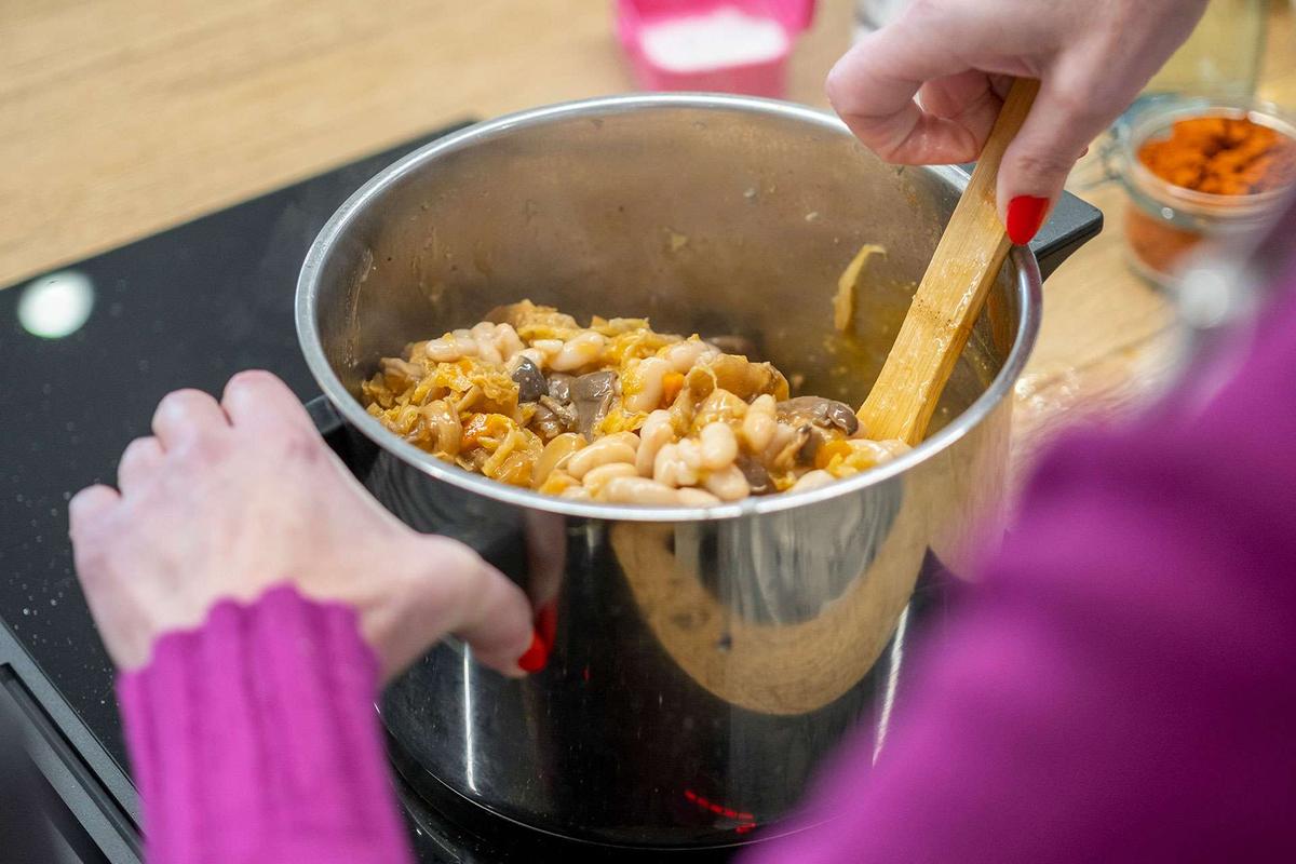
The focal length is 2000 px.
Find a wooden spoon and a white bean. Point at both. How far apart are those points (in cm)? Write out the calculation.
Wooden spoon: pixel (947, 293), depth: about 62.4 cm
White bean: pixel (639, 491), depth: about 58.5 cm
Offset in the image plane: about 11.3 cm
Depth offset = 62.4 - 58.5 = 3.9 cm
Distance = sqrt(offset in the image plane^2 + depth offset^2) = sqrt(11.3^2 + 3.9^2) = 12.0 cm
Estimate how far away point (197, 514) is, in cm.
49.4
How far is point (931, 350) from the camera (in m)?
0.63
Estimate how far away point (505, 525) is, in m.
0.52
